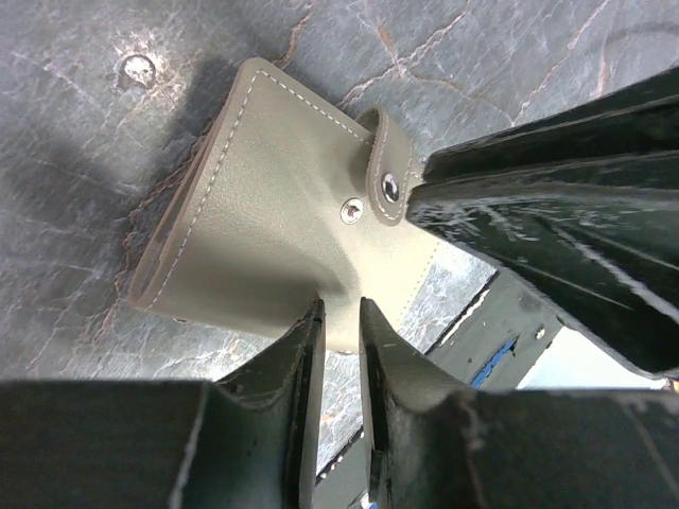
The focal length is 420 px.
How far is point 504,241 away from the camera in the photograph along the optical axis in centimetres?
11.3

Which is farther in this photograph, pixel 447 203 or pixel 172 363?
pixel 172 363

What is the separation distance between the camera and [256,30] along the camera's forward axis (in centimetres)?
11.9

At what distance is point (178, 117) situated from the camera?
0.377 feet

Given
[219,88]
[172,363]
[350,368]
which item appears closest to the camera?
[219,88]

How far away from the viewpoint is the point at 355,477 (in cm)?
23.3

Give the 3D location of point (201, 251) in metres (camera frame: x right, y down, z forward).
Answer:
(-0.040, -0.001, 0.115)

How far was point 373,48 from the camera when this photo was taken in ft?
0.470

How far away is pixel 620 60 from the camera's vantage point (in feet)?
0.794

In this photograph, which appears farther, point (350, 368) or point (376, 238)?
point (350, 368)

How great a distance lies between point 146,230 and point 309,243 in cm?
4.8

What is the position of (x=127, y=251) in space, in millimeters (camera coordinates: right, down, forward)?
(-63, -1, 119)

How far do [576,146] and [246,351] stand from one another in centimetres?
12.6

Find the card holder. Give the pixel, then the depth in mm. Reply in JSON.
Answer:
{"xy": [265, 212], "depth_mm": 121}

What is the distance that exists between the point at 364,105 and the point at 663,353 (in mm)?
118

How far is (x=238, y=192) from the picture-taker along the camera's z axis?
11.5 centimetres

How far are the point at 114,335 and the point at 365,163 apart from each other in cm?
9.4

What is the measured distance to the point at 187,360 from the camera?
0.143 m
